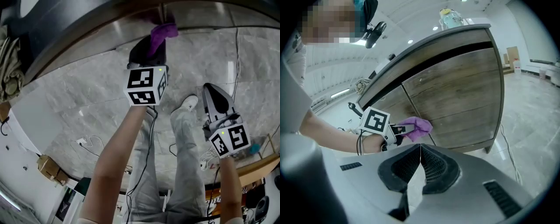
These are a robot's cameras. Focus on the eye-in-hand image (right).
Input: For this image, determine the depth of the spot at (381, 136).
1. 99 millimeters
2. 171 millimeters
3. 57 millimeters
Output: 2. 171 millimeters
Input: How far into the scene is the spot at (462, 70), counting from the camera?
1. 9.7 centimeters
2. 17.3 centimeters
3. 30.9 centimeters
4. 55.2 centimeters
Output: 2. 17.3 centimeters
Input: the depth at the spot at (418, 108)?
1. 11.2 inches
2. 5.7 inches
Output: 1. 11.2 inches
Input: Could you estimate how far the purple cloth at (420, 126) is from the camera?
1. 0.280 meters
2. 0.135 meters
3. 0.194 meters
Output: 1. 0.280 meters
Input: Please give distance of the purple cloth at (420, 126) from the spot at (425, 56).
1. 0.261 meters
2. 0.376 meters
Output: 1. 0.261 meters
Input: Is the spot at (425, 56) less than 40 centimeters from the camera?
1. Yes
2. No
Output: 1. Yes
